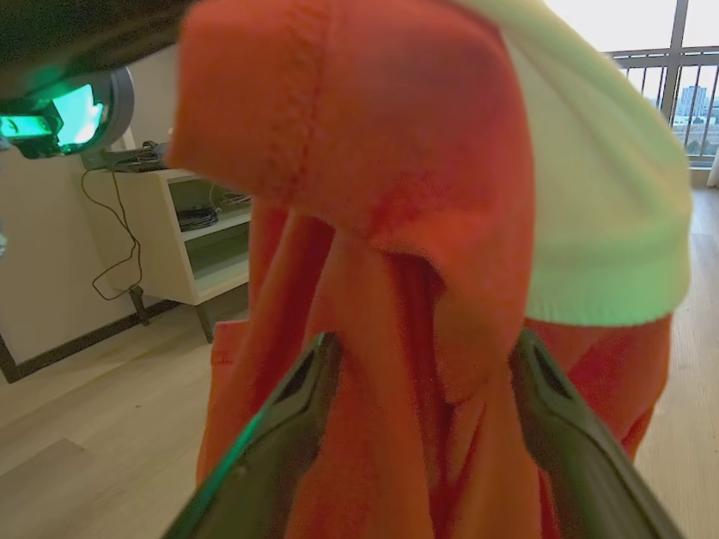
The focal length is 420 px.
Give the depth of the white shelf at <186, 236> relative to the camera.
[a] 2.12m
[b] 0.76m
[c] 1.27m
[c]
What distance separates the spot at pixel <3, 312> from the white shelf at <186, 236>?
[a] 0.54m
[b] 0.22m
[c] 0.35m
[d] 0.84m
[a]
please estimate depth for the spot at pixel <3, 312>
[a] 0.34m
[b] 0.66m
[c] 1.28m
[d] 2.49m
[c]
